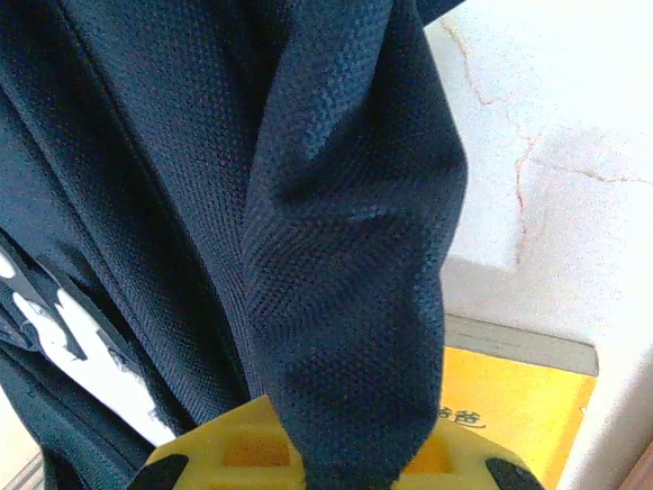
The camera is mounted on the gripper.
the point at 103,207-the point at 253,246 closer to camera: The point at 253,246.
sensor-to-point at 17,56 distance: 11.7 centimetres.
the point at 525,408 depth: 15.9 centimetres.
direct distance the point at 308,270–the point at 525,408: 12.9 centimetres.
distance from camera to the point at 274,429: 7.2 centimetres.
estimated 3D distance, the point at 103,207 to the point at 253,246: 7.6 centimetres.
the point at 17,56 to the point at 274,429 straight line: 11.8 centimetres.
